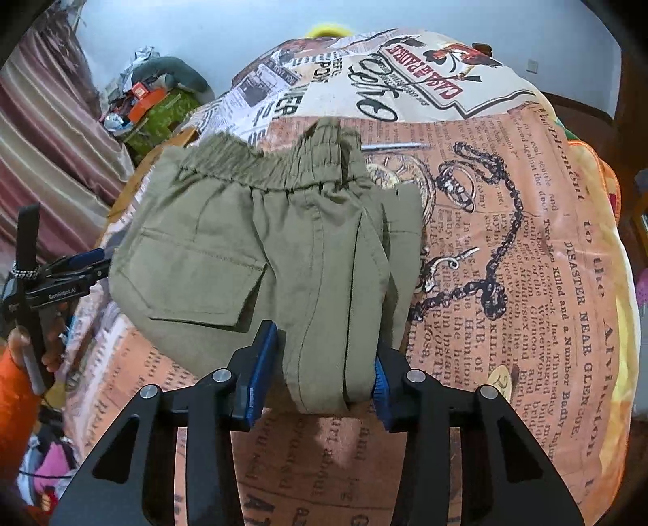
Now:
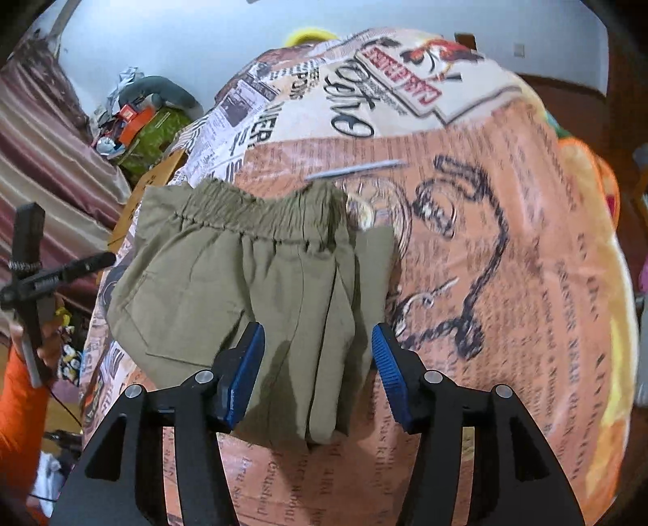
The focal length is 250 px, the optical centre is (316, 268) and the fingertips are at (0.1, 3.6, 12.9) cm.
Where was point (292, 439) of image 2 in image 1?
[327, 398]
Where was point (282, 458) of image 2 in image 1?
[312, 416]
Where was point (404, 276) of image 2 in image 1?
[429, 241]
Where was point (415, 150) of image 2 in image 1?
[436, 135]
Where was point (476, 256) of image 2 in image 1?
[494, 229]
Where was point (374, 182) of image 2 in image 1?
[399, 158]
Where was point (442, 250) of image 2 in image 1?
[464, 222]
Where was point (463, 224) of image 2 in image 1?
[482, 201]
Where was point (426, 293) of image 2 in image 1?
[450, 257]
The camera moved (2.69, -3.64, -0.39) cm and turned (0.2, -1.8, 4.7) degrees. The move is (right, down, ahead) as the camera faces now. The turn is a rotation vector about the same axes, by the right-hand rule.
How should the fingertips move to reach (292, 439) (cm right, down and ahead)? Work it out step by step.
Match in image 1: (327, 398)
Lens distortion: too large to triangulate
Depth ~ 11.0 cm
Right of the camera ~ -1.3 cm
Down from the camera ~ 9.1 cm
Offset = (right, down, depth) - fingertips = (-1.3, 9.1, 11.0) - (0.1, 3.6, 12.9) = (-1.4, 5.5, -1.9) cm
If I closed now, would that point be between the fingertips? no
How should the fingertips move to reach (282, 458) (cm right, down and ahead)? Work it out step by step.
Match in image 1: (312, 416)
Lens distortion: too large to triangulate
Depth ~ 11.2 cm
Right of the camera ~ -2.0 cm
Down from the camera ~ 10.9 cm
Offset = (right, down, depth) - fingertips = (-2.0, 10.9, 11.2) - (0.1, 3.6, 12.9) = (-2.1, 7.3, -1.7) cm
If I closed now, would that point be between the fingertips? no
